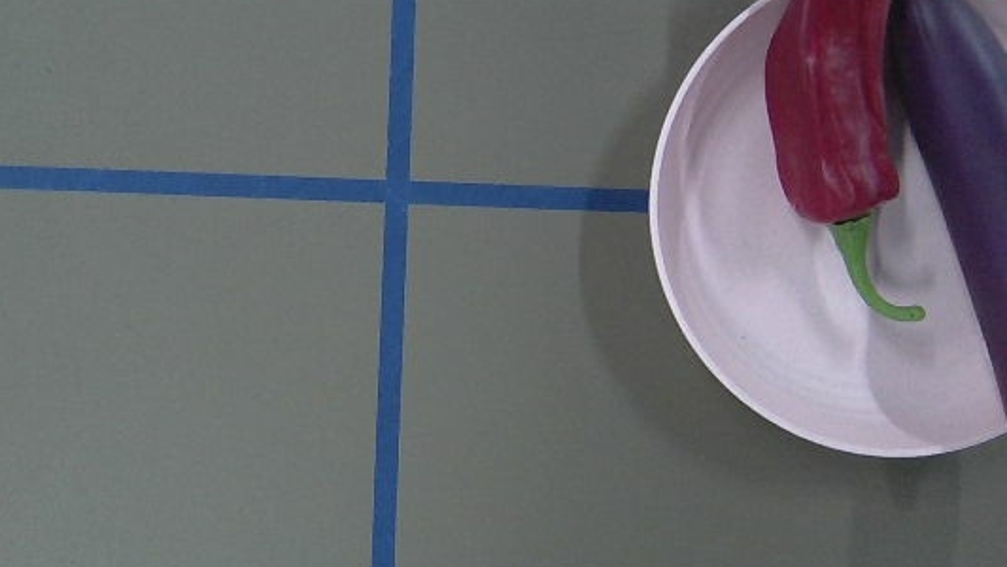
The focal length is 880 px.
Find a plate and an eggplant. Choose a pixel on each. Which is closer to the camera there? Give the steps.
Plate: pixel (766, 305), depth ~ 37.2 cm
Eggplant: pixel (945, 51), depth ~ 33.7 cm
Depths: 33.7 < 37.2
Closer to the camera: eggplant
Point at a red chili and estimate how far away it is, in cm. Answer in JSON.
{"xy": [824, 68], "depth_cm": 32.3}
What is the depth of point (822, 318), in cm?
37.2
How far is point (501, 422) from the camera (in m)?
0.380
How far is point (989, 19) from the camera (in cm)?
35.5
